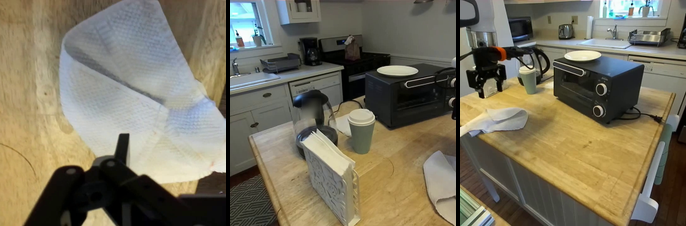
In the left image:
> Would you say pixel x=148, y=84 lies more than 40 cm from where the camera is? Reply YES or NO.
NO
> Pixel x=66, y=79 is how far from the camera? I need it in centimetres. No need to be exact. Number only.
25
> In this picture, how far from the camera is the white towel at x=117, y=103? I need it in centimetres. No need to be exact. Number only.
27
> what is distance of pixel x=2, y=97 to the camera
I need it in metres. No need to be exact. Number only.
0.29
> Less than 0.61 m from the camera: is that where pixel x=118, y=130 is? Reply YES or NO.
YES
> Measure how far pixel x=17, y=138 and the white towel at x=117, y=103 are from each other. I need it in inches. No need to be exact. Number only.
6
